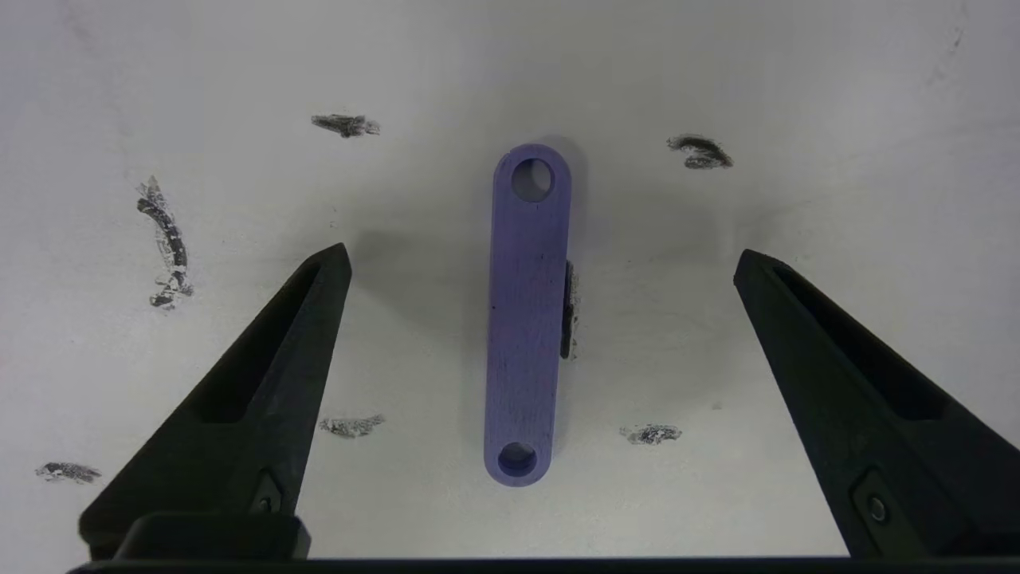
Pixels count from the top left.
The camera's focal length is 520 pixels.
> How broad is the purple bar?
About 1.9 centimeters.
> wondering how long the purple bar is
About 8.7 centimeters.
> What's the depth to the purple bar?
About 12.7 centimeters.
